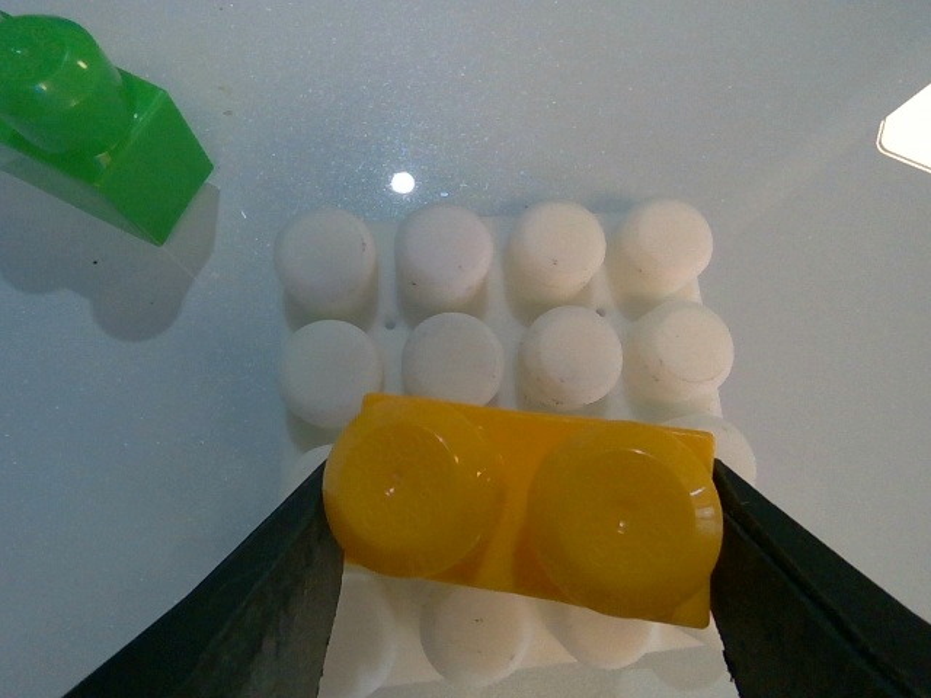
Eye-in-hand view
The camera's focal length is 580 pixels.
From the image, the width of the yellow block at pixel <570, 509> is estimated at 3 cm.
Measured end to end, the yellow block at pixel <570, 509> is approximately 6 cm.
